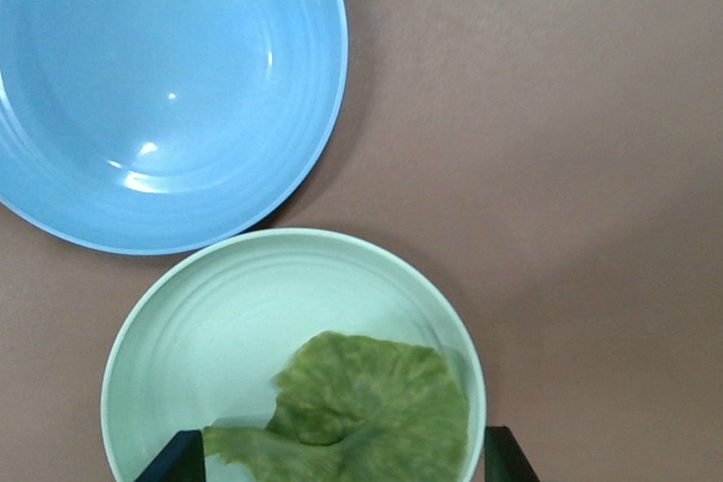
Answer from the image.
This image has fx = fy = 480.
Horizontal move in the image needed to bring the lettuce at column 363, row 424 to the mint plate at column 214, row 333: left.
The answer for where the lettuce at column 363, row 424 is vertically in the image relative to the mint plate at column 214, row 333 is down.
